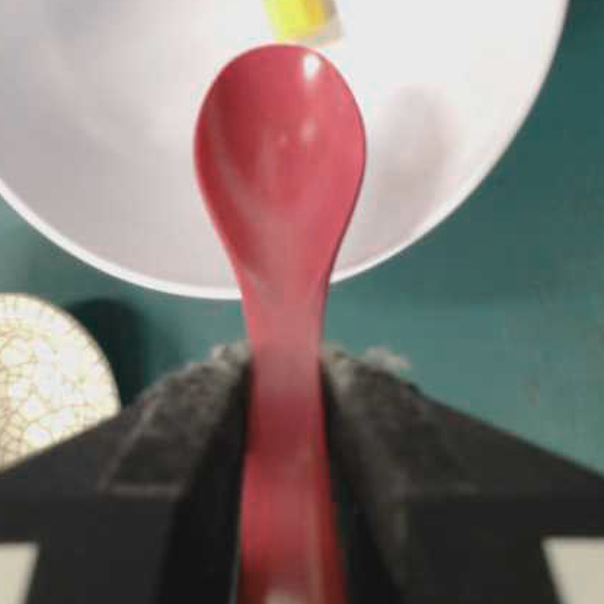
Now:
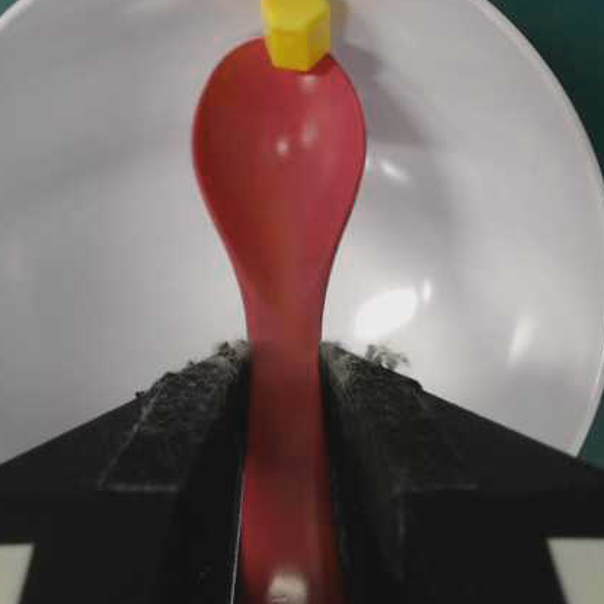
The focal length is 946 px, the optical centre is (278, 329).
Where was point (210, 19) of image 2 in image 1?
out of view
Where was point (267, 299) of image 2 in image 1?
moved
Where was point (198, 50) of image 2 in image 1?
out of view
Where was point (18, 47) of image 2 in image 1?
out of view
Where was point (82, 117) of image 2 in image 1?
out of view
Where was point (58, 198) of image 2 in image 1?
out of view
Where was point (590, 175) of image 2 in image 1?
out of view
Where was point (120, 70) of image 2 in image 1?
out of view
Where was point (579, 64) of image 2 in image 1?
out of view
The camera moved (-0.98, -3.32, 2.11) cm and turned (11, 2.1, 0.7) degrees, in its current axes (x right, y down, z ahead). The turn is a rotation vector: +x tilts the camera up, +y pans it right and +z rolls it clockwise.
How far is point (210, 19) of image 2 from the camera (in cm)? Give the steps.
Same point in image 1: out of view, so can't triangulate
Estimated depth: about 22.2 cm
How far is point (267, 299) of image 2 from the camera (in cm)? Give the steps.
Same point in image 1: it moved, so can't triangulate
Estimated depth: about 16.8 cm
